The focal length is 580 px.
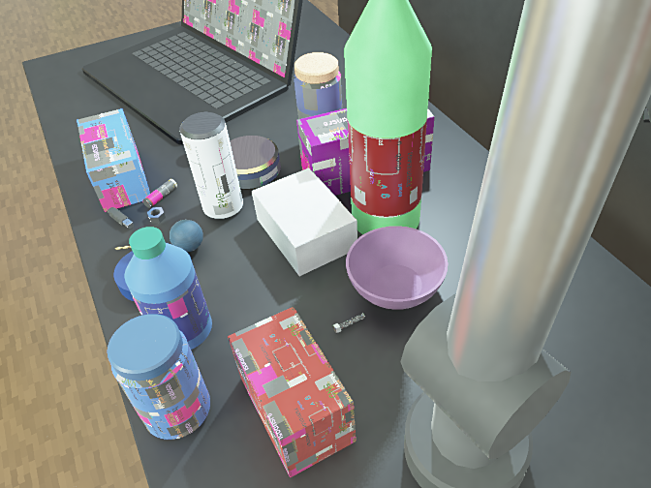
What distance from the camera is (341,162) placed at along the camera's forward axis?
0.750 metres

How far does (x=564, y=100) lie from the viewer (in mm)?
249

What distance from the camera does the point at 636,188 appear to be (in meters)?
0.738

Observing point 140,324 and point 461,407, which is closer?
point 461,407

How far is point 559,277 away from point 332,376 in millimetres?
245

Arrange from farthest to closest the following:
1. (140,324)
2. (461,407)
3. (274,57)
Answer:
(274,57) → (140,324) → (461,407)

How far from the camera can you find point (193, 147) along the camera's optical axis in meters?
0.684

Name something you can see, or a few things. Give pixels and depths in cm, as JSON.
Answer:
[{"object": "ball", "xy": [186, 235], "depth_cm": 70.4}, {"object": "box", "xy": [112, 160], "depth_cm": 75.8}, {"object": "jar", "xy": [159, 376], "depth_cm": 48.9}, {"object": "can", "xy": [255, 161], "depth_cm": 79.3}]

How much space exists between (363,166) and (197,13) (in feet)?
2.048

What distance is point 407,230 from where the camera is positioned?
26.56 inches

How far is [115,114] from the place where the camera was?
831 millimetres

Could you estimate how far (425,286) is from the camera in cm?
65.7

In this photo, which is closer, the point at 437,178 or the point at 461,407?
the point at 461,407

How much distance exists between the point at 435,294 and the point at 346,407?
0.703 feet

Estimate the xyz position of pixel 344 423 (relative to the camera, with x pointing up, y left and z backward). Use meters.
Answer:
(-0.157, -0.017, -0.509)

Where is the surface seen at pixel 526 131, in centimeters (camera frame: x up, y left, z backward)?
(5.3, -9.4, -26.9)

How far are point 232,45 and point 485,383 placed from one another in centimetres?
83.8

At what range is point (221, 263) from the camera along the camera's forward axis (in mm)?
714
